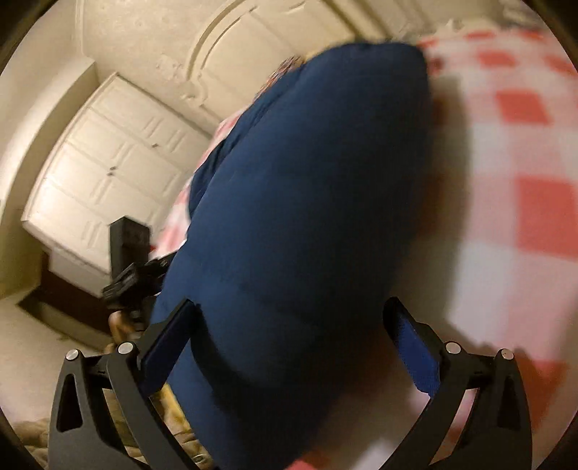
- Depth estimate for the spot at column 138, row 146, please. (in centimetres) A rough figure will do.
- 163 centimetres
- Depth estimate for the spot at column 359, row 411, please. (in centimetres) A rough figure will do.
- 10 centimetres
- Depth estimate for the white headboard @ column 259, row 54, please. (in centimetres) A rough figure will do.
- 93 centimetres
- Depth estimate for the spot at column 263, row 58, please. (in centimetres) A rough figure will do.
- 96 centimetres
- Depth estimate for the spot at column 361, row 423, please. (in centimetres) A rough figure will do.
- 10 centimetres
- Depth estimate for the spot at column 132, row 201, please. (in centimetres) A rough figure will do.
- 168 centimetres
